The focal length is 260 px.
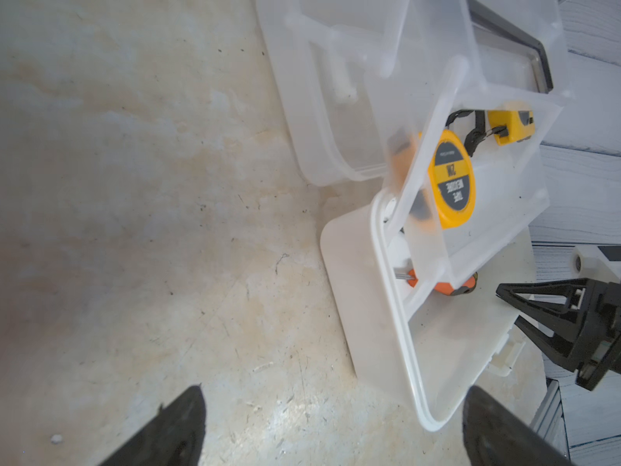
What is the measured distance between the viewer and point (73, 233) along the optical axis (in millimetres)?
131

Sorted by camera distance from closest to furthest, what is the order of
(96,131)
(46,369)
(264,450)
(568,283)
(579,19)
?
(46,369) → (96,131) → (264,450) → (568,283) → (579,19)

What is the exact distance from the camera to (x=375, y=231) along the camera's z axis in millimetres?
144

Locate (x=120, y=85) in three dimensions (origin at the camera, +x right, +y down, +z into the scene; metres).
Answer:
(-0.101, -0.073, 0.148)

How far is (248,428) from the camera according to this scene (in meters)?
0.164

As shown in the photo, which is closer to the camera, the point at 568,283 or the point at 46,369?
the point at 46,369

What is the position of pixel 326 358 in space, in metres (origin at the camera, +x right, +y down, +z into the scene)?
(0.014, 0.094, 0.203)

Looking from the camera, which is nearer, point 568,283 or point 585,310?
point 585,310

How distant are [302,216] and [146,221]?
100 millimetres

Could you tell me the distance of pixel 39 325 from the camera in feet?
0.396

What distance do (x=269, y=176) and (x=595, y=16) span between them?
66.6 cm

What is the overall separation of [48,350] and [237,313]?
8.5 cm

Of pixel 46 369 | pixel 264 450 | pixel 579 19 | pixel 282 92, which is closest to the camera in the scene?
pixel 46 369

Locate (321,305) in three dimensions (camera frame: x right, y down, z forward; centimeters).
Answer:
(1.0, 5.5, 20.5)

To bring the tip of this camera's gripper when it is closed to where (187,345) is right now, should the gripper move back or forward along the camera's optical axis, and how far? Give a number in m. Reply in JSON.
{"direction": "forward", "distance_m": 0.058}

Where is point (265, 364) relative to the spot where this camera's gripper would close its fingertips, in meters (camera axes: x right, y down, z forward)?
(-0.036, 0.029, 0.082)

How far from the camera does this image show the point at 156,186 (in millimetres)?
152

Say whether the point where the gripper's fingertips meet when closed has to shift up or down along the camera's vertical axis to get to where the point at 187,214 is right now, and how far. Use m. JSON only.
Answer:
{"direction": "up", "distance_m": 0.064}

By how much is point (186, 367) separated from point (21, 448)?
0.064 m

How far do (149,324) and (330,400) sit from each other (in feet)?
0.464

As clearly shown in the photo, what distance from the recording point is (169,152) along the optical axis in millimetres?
158

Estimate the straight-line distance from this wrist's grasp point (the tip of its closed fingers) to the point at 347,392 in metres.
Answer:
0.140

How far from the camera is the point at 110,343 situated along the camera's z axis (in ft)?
0.435

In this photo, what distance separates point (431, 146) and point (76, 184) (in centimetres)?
16.9

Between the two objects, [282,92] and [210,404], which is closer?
[210,404]

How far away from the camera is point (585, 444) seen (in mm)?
534

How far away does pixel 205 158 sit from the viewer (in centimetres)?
16.9
